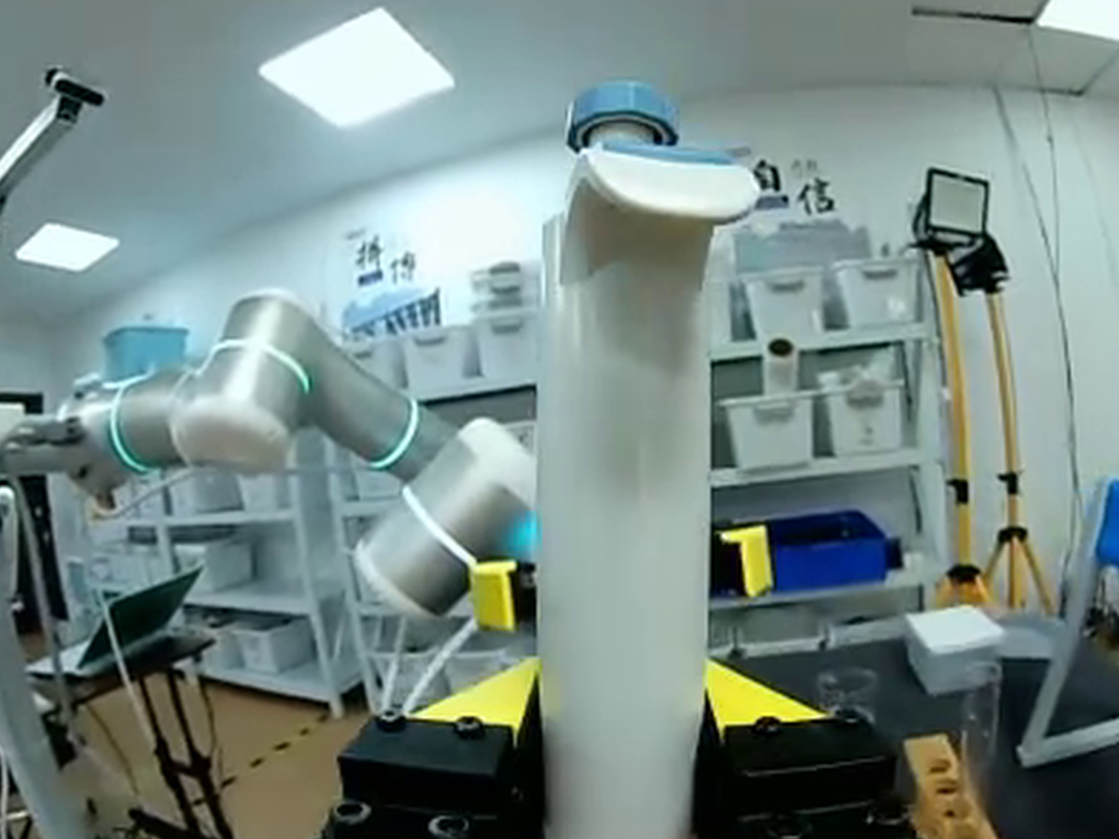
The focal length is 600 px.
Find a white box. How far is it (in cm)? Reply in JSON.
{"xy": [772, 429], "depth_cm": 187.8}
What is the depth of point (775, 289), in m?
1.968
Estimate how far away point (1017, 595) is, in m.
1.860
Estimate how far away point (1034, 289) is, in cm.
218.4
